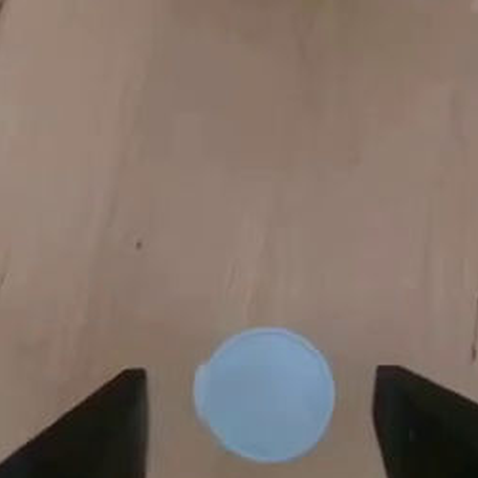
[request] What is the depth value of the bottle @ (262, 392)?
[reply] 0.117 metres
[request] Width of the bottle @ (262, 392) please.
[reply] 0.026 metres
